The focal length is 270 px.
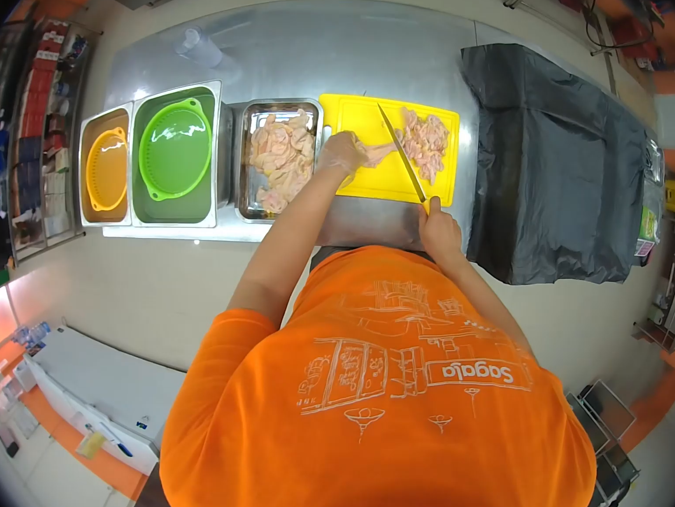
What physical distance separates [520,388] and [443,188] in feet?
1.711

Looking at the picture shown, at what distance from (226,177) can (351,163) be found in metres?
0.318

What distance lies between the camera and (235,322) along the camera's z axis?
12.44 inches

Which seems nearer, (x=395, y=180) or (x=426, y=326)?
(x=426, y=326)

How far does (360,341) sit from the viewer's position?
0.251 meters

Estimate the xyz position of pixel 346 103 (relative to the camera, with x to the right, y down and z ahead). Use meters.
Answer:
(0.019, -0.352, 0.561)

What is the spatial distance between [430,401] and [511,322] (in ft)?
1.074

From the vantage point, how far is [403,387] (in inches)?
8.09

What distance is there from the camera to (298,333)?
250 mm

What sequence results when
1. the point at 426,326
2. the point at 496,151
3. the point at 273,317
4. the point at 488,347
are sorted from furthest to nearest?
the point at 496,151 > the point at 273,317 > the point at 426,326 > the point at 488,347

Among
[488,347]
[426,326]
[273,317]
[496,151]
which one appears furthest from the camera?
[496,151]

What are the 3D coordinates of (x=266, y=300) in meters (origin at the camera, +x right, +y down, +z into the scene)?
(-0.109, 0.072, 0.401)

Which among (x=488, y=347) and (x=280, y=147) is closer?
(x=488, y=347)

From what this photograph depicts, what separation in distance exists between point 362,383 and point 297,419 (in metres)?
0.063

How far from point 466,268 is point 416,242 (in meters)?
0.207

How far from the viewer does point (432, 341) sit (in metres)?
0.259

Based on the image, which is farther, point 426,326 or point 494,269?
point 494,269

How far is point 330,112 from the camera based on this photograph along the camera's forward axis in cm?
57.8

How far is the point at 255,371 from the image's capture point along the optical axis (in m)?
0.220

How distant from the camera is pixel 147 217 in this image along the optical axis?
0.563 m

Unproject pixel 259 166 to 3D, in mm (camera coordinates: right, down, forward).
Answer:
(-186, -208, 600)

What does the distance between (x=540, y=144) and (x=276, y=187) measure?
640mm

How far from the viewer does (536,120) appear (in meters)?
0.424
